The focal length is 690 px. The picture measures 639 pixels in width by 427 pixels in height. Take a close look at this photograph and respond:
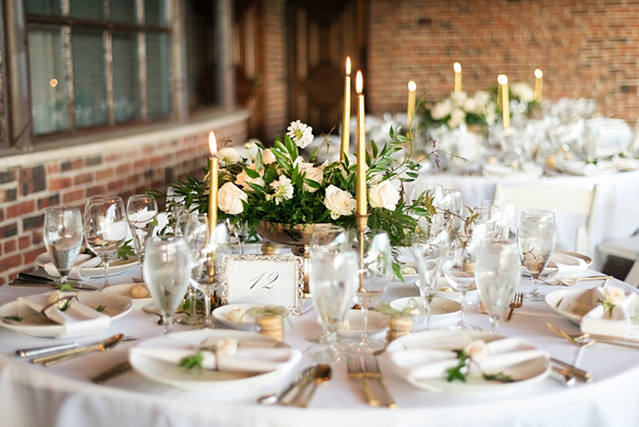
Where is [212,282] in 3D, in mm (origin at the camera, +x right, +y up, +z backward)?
(-219, -142, -1425)

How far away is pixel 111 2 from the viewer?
390 centimetres

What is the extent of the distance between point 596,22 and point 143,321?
6.57 meters

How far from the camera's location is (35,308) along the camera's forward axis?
1469 mm

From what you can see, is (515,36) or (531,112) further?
(515,36)

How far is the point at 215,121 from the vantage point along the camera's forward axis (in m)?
5.24

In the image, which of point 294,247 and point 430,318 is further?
point 294,247

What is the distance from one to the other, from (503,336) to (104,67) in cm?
322

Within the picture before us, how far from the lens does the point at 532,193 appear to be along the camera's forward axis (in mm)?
2844

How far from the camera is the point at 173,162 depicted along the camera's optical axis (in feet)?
15.0

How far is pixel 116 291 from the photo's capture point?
170 cm

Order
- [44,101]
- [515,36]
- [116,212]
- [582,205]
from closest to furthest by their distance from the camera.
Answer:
[116,212] < [582,205] < [44,101] < [515,36]

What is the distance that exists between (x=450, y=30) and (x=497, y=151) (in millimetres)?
3085

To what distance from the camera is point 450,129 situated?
15.0ft

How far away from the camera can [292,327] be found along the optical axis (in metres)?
1.46

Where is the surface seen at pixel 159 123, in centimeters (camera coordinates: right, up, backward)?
(-103, 58, -448)

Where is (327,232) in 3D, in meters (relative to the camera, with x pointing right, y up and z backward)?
(0.02, -0.04, -1.37)

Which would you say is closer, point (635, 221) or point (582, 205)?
point (582, 205)

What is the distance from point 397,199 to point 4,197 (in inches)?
79.1

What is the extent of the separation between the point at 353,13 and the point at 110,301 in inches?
261

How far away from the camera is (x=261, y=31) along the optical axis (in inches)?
299

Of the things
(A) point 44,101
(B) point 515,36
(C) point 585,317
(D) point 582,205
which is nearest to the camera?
(C) point 585,317

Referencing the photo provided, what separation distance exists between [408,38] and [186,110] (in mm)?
3478
